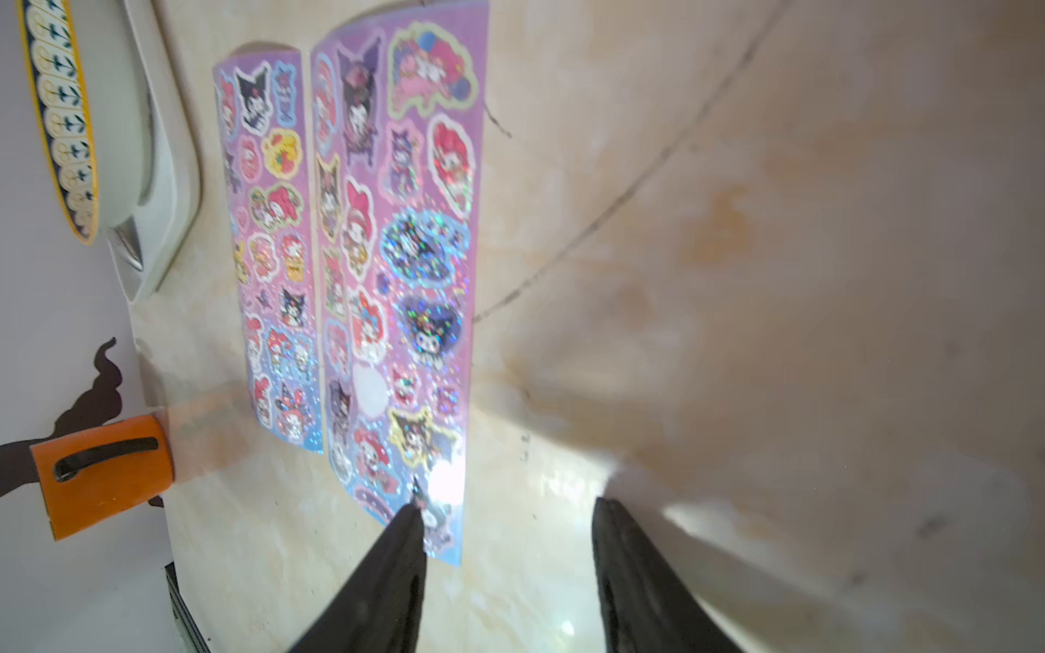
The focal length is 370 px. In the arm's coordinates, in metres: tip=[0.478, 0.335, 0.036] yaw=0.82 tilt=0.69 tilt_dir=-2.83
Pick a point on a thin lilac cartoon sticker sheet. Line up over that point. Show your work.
Thin lilac cartoon sticker sheet: pixel (259, 91)
Where the gripper would land: (539, 495)
Offset right in the image ≈ -0.135 m
Offset up in the image ≈ 0.128 m
Image right, in the arm's axes = (cos(yaw), sin(yaw)) = (cos(0.82), sin(0.82)) = (0.682, 0.731)
Image up, in the arm's axes = (-sin(yaw), cos(yaw)) = (-0.731, 0.682)
Move = offset right · image right + offset up · image up = -0.135 · (0.682, 0.731) + 0.128 · (-0.731, 0.682) = (-0.186, -0.011) m
New position = tip + move = (0.478, 0.335) + (-0.186, -0.011) = (0.292, 0.324) m
Length of the move = √((-0.186)² + (-0.011)²) = 0.186 m
Lined up before moving (within 0.02 m)? 0.186 ≥ 0.02, so no
